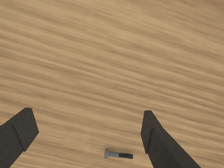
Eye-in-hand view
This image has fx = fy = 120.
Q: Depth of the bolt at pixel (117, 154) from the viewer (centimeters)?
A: 15.2
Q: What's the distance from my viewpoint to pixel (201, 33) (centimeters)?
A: 10.8
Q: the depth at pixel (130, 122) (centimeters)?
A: 14.4
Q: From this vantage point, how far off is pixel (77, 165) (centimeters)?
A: 17.1
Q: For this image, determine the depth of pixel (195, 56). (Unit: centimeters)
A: 11.5
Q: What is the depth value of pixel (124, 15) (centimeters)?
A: 10.4
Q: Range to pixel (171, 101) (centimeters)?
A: 13.2
